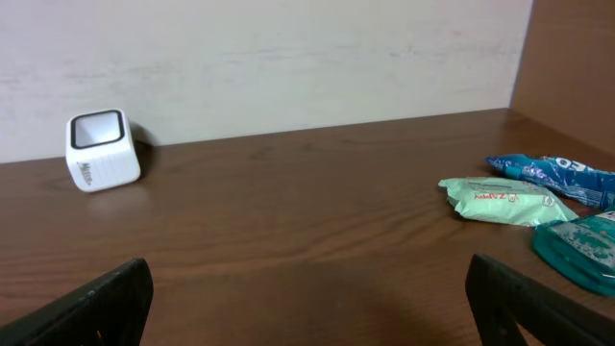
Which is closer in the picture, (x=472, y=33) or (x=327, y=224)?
(x=327, y=224)

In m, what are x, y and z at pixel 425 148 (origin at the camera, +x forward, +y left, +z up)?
(0.536, -0.207, 0.040)

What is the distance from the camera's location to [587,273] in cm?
28.2

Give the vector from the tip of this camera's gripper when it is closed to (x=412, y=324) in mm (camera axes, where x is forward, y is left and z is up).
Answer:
(166, -91, -94)

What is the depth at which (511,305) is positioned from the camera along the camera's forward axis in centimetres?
7.6

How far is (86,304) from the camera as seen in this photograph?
0.226ft

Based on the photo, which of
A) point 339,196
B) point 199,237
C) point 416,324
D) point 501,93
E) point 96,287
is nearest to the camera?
point 96,287

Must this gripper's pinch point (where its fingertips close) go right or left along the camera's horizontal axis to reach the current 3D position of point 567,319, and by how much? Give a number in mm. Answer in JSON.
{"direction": "right", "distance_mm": 52}

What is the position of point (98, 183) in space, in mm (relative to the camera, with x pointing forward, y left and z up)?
(460, 307, -17)

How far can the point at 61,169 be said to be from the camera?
0.552 meters

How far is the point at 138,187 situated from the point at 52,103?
0.228 meters

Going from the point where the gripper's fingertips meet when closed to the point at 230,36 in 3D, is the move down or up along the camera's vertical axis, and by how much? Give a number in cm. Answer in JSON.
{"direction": "up", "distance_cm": 26.6}

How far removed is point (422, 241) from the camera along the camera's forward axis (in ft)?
1.130

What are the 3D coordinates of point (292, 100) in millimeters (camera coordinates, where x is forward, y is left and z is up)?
(602, 23, 137)

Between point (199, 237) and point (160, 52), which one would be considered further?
point (160, 52)

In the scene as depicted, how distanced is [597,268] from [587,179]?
152mm

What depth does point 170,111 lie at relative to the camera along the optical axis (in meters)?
0.574

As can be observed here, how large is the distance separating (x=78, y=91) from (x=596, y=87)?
0.856m

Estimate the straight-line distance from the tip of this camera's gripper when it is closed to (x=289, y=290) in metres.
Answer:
0.220

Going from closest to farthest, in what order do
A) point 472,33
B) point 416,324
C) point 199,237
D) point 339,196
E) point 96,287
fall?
point 96,287, point 416,324, point 199,237, point 339,196, point 472,33

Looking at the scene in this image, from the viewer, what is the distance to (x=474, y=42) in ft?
1.986

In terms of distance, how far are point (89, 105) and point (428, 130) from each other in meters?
0.618

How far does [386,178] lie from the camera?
0.463m

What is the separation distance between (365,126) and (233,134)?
0.876 ft

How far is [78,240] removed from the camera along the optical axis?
1.250ft

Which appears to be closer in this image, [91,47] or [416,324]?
[416,324]

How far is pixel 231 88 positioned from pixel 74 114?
27.5 cm
